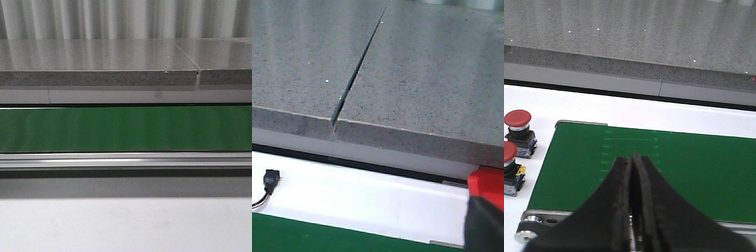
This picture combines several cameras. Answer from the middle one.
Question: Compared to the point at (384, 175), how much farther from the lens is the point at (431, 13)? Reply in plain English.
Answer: Compared with the point at (384, 175), the point at (431, 13) is farther from the lens by 0.371 m.

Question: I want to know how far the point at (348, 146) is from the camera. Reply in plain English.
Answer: The camera depth at the point at (348, 146) is 0.580 m.

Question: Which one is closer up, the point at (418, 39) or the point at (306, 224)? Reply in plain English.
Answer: From the camera's viewpoint, the closer of the point at (418, 39) and the point at (306, 224) is the point at (306, 224).

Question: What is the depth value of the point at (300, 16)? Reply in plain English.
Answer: Measured from the camera, the point at (300, 16) is 0.861 m away.

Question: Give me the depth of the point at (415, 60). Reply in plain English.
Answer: The point at (415, 60) sits 0.717 m from the camera.

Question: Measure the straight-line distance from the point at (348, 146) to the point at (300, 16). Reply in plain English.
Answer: The distance separating the point at (348, 146) and the point at (300, 16) is roughly 0.424 m.

